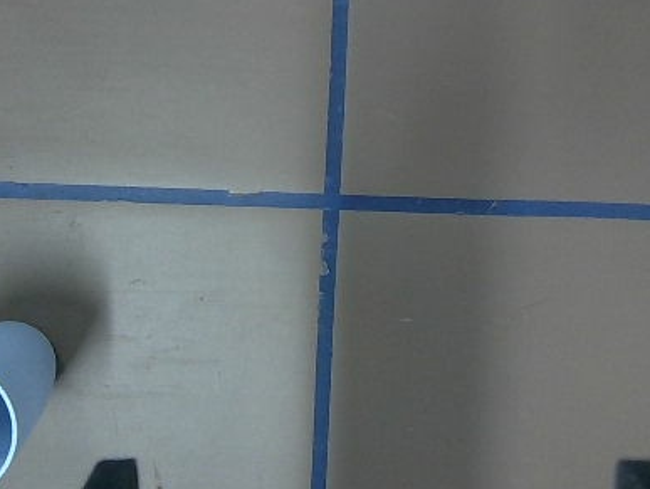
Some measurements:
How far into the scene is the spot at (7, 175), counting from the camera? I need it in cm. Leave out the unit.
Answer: 47.7
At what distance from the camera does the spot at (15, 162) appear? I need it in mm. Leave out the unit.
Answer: 475
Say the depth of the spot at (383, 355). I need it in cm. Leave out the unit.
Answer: 50.5
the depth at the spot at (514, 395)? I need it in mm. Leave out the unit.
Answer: 512
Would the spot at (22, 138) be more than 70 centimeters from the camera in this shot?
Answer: Nope.
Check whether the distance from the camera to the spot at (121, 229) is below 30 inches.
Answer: Yep.
